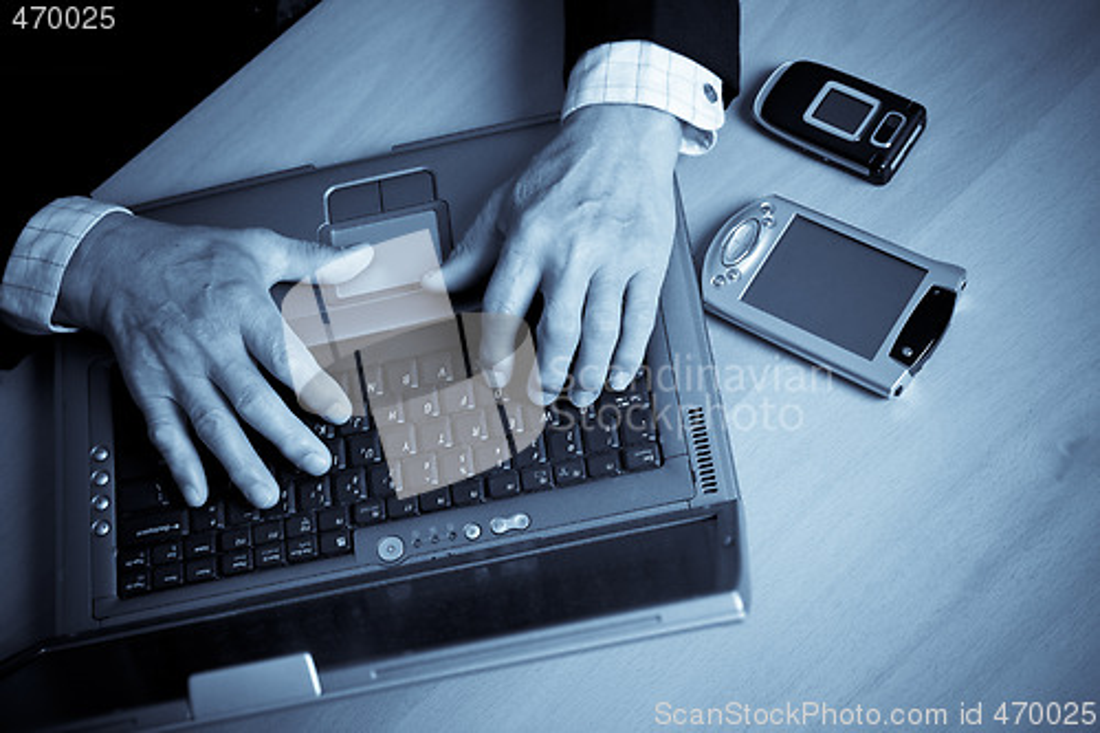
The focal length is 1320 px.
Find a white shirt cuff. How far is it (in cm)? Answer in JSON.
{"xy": [650, 86], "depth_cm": 72.4}
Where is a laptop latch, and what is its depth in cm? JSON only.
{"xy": [254, 685], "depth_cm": 62.2}
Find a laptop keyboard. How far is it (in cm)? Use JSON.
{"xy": [366, 478], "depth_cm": 68.2}
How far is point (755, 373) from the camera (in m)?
0.711
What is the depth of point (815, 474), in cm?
69.2
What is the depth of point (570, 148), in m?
0.722
